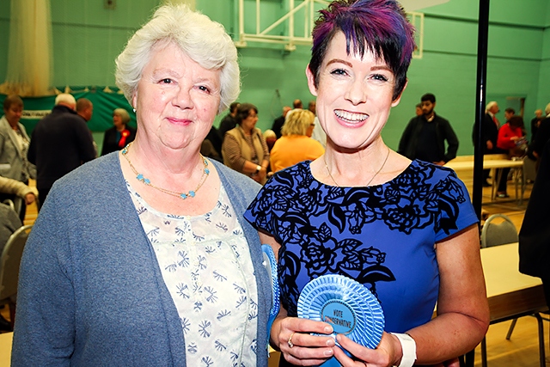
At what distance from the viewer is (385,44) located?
1.30 metres

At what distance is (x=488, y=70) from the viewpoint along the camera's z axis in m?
11.1

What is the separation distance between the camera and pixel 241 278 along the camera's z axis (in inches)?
56.7

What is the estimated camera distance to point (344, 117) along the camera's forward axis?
135cm

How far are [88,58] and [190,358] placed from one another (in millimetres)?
8744

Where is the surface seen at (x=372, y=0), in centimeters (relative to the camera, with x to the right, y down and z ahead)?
(26, -48, 132)

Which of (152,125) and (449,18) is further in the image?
(449,18)

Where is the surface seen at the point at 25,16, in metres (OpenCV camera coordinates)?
(-4.20, -2.80, 8.45)

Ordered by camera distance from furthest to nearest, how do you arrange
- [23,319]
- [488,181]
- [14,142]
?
1. [488,181]
2. [14,142]
3. [23,319]

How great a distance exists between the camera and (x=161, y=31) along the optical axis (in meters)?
1.42

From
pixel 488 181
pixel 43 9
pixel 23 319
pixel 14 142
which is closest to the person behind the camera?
pixel 23 319

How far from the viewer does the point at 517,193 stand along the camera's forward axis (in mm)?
9391

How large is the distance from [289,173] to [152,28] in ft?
1.89

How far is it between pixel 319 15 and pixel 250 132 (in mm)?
4368

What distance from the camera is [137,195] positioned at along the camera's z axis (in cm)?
143

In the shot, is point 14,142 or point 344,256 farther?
point 14,142

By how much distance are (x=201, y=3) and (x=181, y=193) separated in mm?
9106

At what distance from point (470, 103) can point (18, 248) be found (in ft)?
35.6

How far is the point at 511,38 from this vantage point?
1124 cm

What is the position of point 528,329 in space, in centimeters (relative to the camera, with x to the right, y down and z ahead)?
(202, 117, 402)

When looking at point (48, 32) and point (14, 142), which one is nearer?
point (14, 142)

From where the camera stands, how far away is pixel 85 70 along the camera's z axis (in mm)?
9039

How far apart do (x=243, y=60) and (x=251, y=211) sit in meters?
9.48
